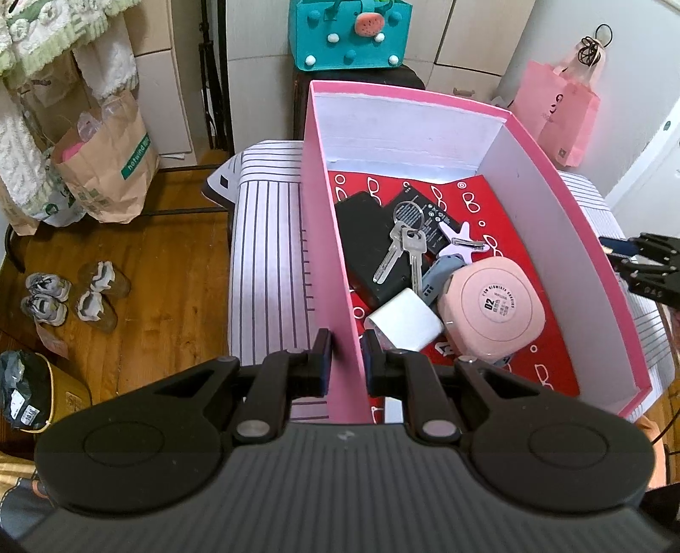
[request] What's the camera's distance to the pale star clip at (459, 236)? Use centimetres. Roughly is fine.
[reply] around 28 centimetres
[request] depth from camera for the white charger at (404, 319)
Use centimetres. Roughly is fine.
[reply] around 22 centimetres
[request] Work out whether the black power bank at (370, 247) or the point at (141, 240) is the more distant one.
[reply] the point at (141, 240)
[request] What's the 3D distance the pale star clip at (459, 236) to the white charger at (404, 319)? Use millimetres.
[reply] around 107 millimetres
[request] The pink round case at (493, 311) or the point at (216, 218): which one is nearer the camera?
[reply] the pink round case at (493, 311)
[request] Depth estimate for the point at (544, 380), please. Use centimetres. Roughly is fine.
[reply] around 21 centimetres
